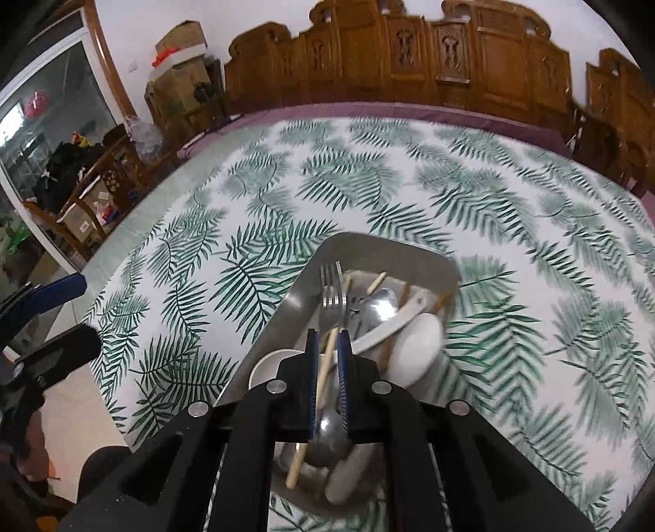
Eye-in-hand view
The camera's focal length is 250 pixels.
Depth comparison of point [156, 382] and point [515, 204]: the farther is point [515, 204].
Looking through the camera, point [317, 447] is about 15.6cm away.
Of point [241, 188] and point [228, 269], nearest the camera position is point [228, 269].
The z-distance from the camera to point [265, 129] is 68.3cm.
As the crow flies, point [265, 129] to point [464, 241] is 69.5cm.
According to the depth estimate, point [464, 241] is 25.9cm from the camera.
